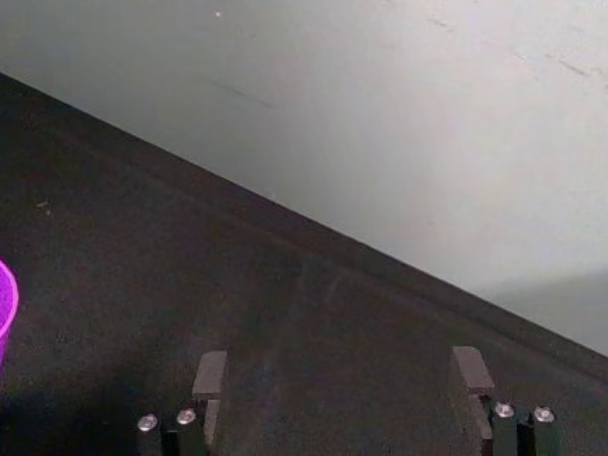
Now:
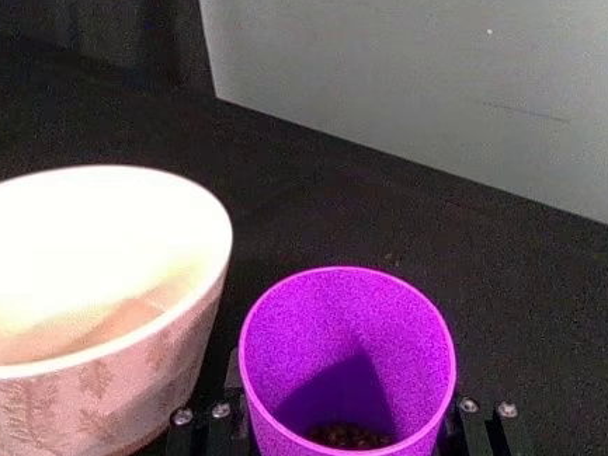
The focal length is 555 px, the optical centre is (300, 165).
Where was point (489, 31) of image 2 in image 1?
[217, 13]
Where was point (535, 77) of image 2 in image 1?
[251, 65]
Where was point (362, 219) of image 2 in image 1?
[26, 170]
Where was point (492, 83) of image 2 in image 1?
[214, 64]
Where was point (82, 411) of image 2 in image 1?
out of view
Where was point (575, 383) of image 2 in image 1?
[178, 323]
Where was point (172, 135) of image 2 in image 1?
out of view
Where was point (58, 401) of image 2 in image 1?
out of view
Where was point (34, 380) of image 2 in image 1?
out of view
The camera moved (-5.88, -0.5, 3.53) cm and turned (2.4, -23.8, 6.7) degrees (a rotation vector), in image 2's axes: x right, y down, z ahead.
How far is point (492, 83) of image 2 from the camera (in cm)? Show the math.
Match in image 1: (214, 64)
Lens distortion: small
With the camera's turn undone = (214, 64) rotated by (-2.4, 23.8, -6.7) degrees = (438, 84)
Shift in x = 438 - 492 = -54 px
Pixels from centre = 438 - 300 = 138 px
Depth = (focal length * move right - pixels from centre * move ahead) / shift = (555 * (-5.88) - 138 * 3.53) / (-54) = (-3263.4 - 487.14) / (-54) = -3750.54 / (-54) = 69.5 cm
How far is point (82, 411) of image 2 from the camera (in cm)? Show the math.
Match in image 1: out of view, so can't triangulate
Depth by eye ~ 17.8 cm
